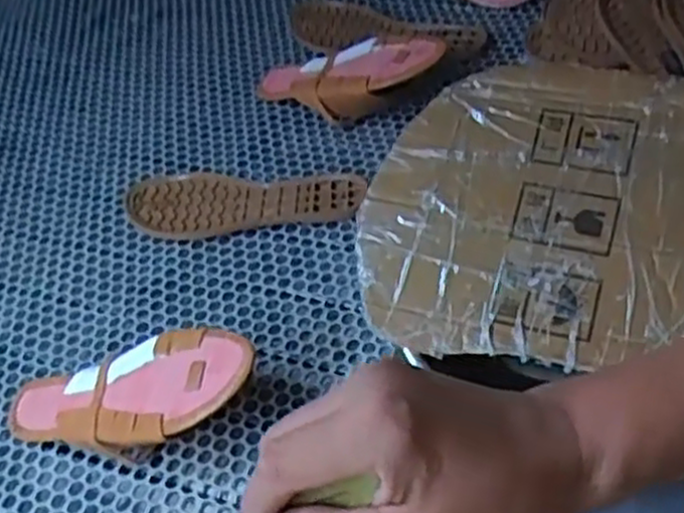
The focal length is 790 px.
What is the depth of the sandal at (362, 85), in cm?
83.1
